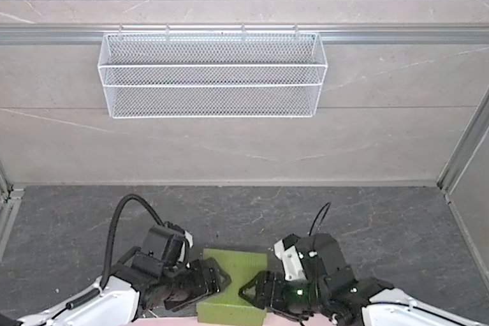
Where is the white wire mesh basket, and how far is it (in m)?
(250, 80), 0.954 m
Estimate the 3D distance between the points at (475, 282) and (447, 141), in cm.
36.0
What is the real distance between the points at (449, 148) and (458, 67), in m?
0.243
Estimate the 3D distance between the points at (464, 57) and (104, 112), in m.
0.770
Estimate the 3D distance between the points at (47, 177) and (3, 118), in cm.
19.8
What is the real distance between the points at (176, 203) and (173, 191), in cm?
3.9
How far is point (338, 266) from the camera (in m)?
0.705
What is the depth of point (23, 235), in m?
1.133
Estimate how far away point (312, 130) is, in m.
1.141
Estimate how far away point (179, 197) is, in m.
1.206
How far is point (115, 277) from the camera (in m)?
0.659
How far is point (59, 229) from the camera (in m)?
1.143
